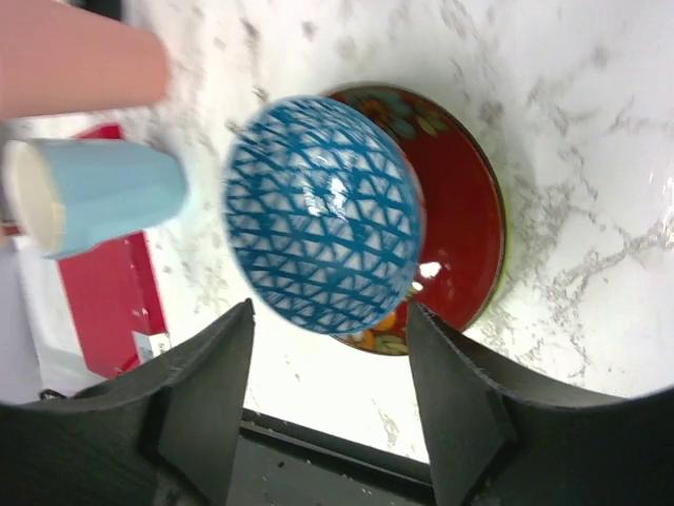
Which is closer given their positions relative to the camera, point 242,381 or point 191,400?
point 191,400

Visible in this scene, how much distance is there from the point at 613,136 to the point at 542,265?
0.068m

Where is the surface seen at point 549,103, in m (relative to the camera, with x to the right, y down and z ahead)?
(0.102, -0.072, 0.194)

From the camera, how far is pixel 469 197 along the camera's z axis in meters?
0.204

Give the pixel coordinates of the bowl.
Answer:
[324, 212]

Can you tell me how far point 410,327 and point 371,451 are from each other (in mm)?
225

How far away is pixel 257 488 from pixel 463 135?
1.279ft

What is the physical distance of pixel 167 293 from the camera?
42.8 centimetres

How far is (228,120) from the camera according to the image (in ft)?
1.042

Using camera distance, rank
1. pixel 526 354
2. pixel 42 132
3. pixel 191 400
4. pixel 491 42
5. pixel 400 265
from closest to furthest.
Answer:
1. pixel 191 400
2. pixel 400 265
3. pixel 491 42
4. pixel 526 354
5. pixel 42 132

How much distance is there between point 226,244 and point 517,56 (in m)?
0.255

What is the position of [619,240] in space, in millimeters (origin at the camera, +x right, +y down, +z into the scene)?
(134, -6, 192)

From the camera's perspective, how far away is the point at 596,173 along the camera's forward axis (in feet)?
0.624

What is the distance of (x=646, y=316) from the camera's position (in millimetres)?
193

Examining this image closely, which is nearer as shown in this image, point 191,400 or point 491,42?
point 191,400

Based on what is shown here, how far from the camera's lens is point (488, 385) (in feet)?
0.247

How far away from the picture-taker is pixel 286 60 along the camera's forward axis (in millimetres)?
273

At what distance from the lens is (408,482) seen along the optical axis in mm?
311
